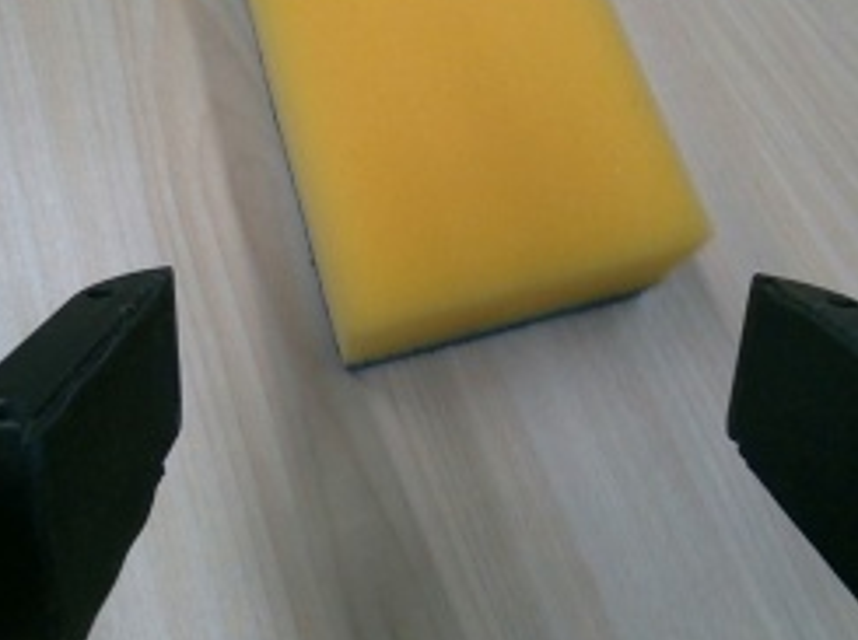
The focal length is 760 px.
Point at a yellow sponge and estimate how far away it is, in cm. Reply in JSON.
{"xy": [499, 197], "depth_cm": 13.6}
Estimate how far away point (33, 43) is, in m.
0.18
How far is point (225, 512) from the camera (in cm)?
14.9
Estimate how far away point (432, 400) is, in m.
0.16
